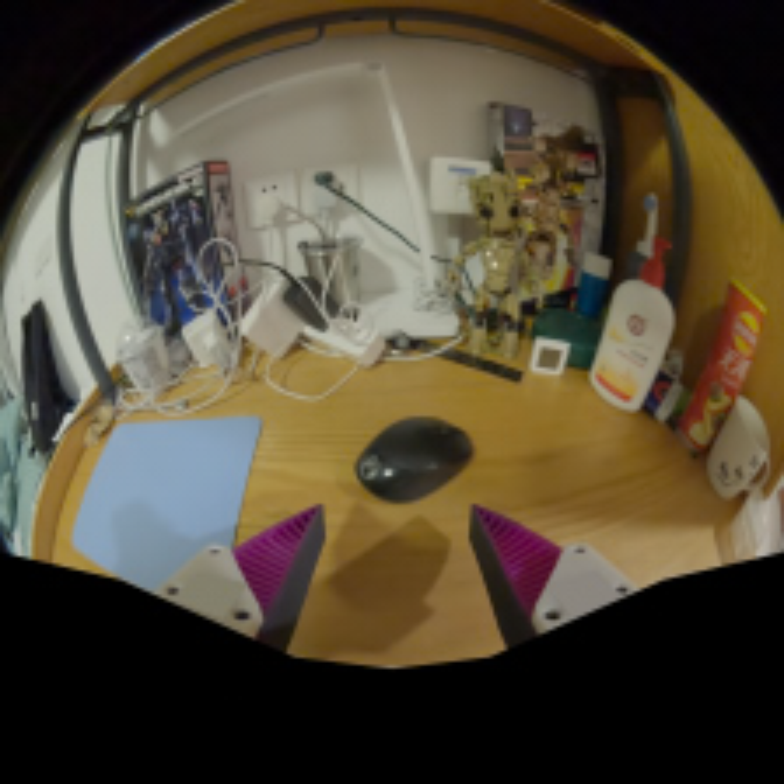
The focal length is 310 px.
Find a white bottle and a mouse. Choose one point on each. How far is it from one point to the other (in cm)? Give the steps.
White bottle: pixel (642, 320), depth ≈ 22.6 cm
Mouse: pixel (411, 460), depth ≈ 22.4 cm
Gap across the image ≈ 27.1 cm
Depth gap = 22.6 − 22.4 = 0.2 cm
Distance = √(gap across the image² + depth gap²) = √(27.1² + 0.2²) = 27.1 cm
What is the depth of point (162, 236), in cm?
32.2
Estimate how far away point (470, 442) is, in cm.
25.4
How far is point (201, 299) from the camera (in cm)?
40.3
